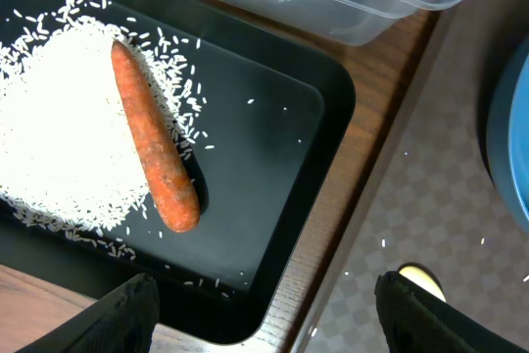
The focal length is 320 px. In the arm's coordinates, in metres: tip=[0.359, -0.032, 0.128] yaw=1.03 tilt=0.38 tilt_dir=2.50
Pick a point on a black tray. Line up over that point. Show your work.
Black tray: pixel (259, 176)
Where the gripper would land: (255, 210)
Gap right in the image ≈ 0.003 m
Gap up in the image ≈ 0.025 m
Image right, in the arm's axes = (cos(yaw), sin(yaw)) = (cos(1.03), sin(1.03)) = (0.515, 0.857)
Image up, in the arm's axes = (-sin(yaw), cos(yaw)) = (-0.857, 0.515)
Move = gap right × image right + gap up × image up = 0.003 × (0.515, 0.857) + 0.025 × (-0.857, 0.515) = (-0.020, 0.015) m
Target = tip + move = (0.359, -0.032) + (-0.020, 0.015) = (0.339, -0.017) m
Distance to move = √((-0.020)² + 0.015²) = 0.025 m
Lined up before the move (within 0.02 m)? 0.025 ≥ 0.02, so no
